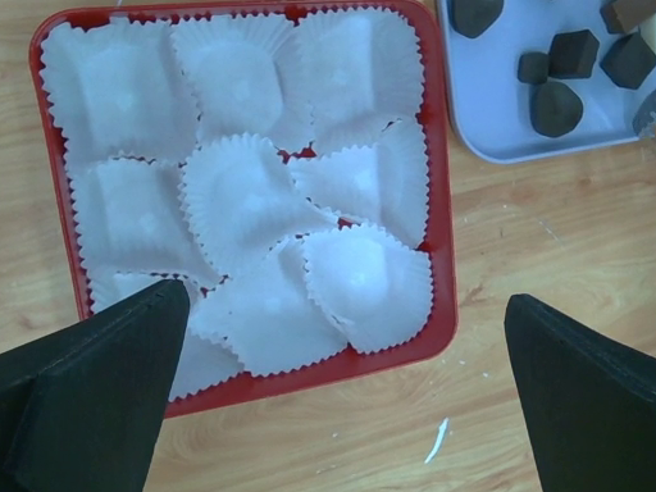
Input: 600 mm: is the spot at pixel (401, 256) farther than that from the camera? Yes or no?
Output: no
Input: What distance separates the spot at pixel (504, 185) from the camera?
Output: The camera is 351 mm from the spot at pixel (504, 185).
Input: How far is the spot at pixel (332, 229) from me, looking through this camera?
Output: 301 mm.
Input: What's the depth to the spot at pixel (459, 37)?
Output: Roughly 322 mm.
